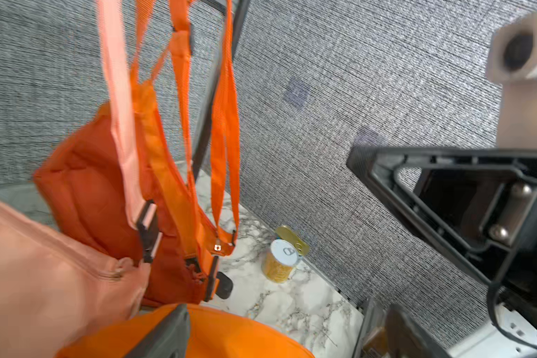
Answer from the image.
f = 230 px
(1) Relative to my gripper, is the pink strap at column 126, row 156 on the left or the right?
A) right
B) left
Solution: B
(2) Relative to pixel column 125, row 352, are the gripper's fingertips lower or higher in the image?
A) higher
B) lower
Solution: A
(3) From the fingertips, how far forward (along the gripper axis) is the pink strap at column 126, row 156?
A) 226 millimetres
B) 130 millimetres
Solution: B
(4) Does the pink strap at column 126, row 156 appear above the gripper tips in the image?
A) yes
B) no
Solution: A
